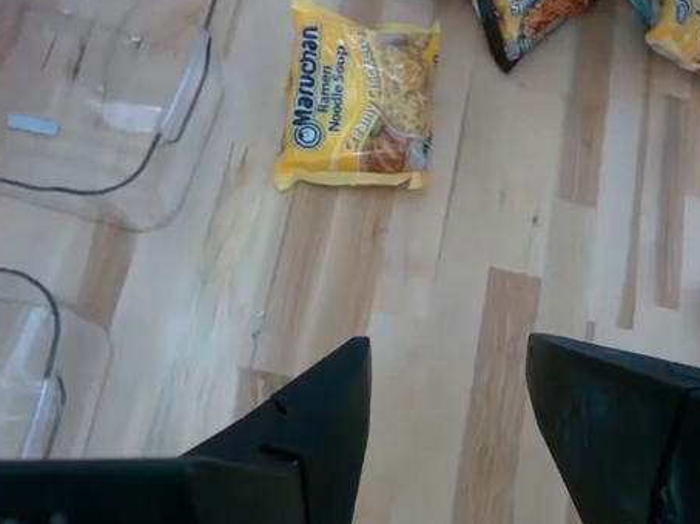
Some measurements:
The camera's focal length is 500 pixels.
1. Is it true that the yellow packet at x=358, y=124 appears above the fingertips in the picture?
Yes
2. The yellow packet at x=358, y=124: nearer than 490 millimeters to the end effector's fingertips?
Yes
